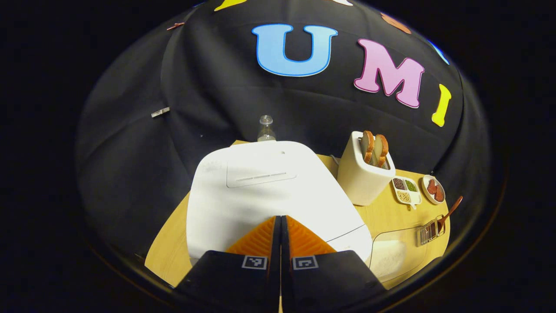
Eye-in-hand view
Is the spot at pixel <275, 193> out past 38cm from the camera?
no

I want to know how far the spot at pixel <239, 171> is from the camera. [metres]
The spot at pixel <239, 171> appears at a camera distance of 0.223m.

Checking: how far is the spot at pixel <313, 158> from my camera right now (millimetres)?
Looking through the camera, the spot at pixel <313, 158> is about 245mm away.

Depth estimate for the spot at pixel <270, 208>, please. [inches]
Seen from the camera, the spot at pixel <270, 208> lies at a depth of 6.7in.

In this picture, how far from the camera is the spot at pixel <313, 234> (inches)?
Looking through the camera, the spot at pixel <313, 234> is about 4.1in away.

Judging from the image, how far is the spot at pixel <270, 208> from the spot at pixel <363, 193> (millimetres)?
The straight-line distance between the spot at pixel <270, 208> and the spot at pixel <363, 193> is 272mm.

